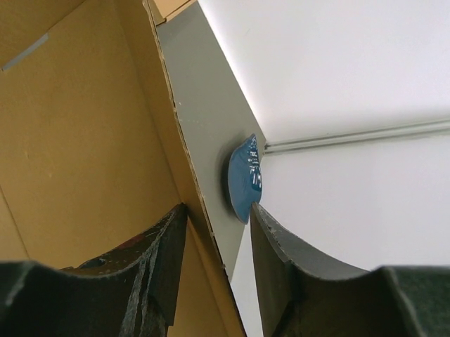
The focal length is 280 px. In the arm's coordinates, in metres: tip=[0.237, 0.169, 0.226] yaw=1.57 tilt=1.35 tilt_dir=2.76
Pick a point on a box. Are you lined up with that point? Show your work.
Box: pixel (95, 165)
Going straight down, the gripper lands at: (148, 213)
Gap right in the picture ≈ -0.022 m
Gap up in the picture ≈ 0.030 m
Picture right, in the arm's axes = (cos(yaw), sin(yaw)) = (cos(1.57), sin(1.57)) = (0.001, 1.000)
Picture up, in the arm's axes = (-sin(yaw), cos(yaw)) = (-1.000, 0.001)
Move = gap right × picture right + gap up × picture up = -0.022 × (0.001, 1.000) + 0.030 × (-1.000, 0.001) = (-0.030, -0.022) m
New position = tip + move = (0.237, 0.169) + (-0.030, -0.022) = (0.207, 0.147) m
Length of the move = √((-0.030)² + (-0.022)²) = 0.037 m
Lined up (within 0.02 m)? 0.037 ≥ 0.02, so no
